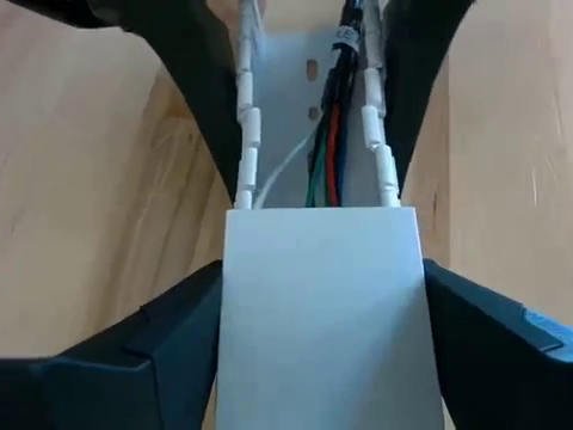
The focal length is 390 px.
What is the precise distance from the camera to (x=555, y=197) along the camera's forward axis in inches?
5.64

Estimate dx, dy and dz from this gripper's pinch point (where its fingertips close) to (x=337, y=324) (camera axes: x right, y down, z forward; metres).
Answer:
(-0.002, 0.005, -0.024)

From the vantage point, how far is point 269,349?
83mm

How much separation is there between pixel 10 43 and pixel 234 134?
165 millimetres

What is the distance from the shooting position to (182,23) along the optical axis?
0.091 m

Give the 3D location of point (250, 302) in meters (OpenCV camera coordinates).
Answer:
(-0.008, 0.020, 0.086)

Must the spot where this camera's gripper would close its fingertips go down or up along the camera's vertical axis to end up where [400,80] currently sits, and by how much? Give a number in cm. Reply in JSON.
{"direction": "up", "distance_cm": 5.4}

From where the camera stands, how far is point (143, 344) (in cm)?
6.1

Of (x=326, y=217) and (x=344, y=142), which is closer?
(x=326, y=217)

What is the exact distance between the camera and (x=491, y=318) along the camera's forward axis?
0.071 meters

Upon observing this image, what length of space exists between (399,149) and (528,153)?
0.072 m

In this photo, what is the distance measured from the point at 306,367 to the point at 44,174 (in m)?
0.145

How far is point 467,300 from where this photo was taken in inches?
3.10

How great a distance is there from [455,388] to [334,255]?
4.0 cm

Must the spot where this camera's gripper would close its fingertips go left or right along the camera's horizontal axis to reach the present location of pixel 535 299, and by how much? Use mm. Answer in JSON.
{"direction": "right", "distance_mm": 74}

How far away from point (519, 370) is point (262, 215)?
0.061m

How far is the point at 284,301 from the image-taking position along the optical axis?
8.6 cm

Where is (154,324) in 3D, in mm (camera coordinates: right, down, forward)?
(-23, 19, 68)

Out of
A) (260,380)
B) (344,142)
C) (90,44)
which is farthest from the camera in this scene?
(90,44)

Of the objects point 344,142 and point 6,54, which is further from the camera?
point 6,54

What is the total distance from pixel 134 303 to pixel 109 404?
0.327ft

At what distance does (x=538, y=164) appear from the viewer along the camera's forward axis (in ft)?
0.488

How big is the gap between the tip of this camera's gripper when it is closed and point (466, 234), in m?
0.064

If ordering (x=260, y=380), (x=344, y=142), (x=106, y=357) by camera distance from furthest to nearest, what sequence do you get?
(x=344, y=142)
(x=260, y=380)
(x=106, y=357)

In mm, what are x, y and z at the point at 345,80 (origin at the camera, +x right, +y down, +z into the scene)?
(22, -49, 141)

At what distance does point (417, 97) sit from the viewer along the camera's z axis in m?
0.103

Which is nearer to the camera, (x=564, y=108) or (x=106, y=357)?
(x=106, y=357)
